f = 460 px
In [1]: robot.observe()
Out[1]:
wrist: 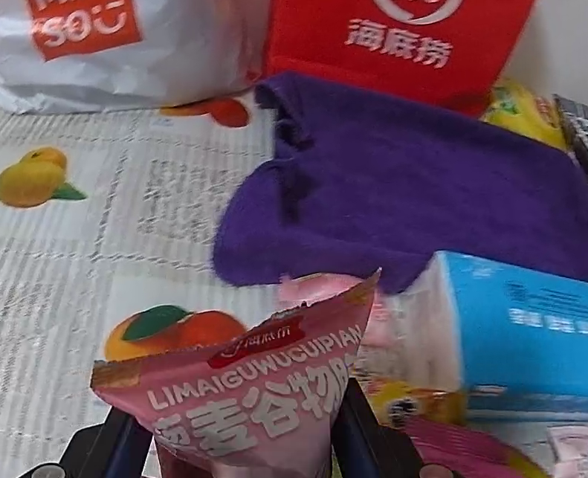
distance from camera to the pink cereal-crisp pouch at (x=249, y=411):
8.5 cm
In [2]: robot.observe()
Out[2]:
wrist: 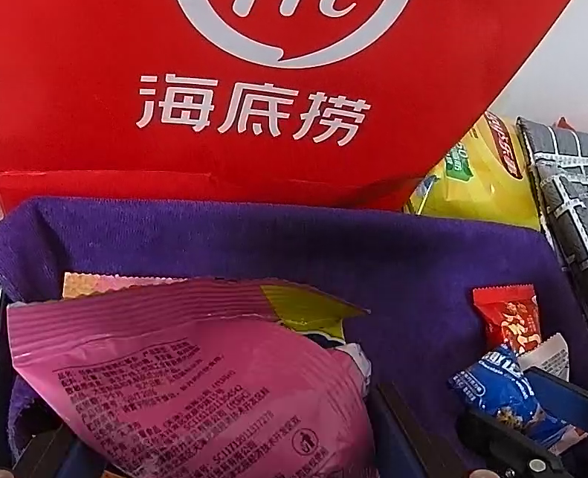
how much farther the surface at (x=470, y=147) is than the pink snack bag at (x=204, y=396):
20.7 cm
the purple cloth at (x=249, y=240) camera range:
22.4 cm
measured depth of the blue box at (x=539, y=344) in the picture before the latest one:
22.4 cm
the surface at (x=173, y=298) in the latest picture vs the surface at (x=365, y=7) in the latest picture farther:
the surface at (x=365, y=7) in the latest picture
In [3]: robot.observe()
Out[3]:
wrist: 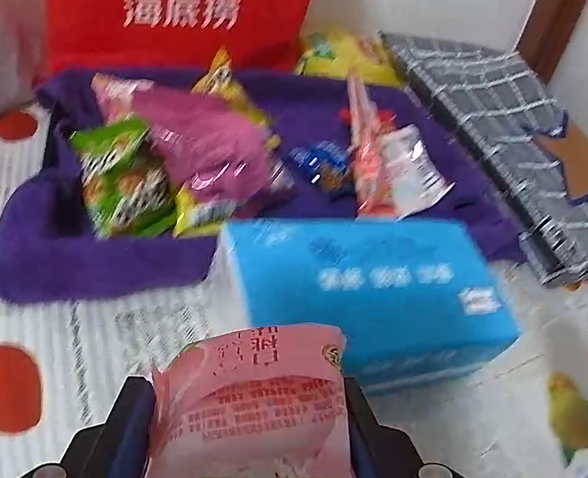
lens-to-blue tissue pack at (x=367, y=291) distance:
21.4 cm
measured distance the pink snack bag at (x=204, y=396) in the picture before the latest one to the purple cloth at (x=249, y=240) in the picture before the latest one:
13.6 cm
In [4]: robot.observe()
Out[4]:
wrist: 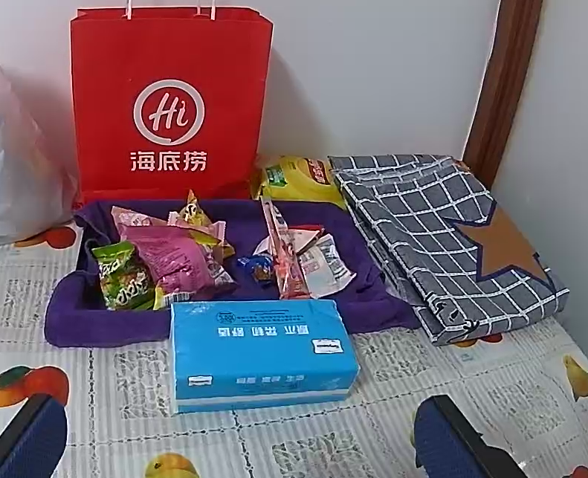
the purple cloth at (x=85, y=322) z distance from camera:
38.7 cm
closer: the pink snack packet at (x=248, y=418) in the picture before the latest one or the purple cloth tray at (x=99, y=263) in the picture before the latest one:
the pink snack packet
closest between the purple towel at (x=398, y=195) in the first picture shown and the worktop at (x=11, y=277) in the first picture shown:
the worktop
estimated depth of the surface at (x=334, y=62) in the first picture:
40.1 cm
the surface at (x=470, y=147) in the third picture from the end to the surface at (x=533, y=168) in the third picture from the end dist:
7.5 cm
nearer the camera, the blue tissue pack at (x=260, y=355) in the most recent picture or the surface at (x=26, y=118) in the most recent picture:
the blue tissue pack at (x=260, y=355) in the most recent picture
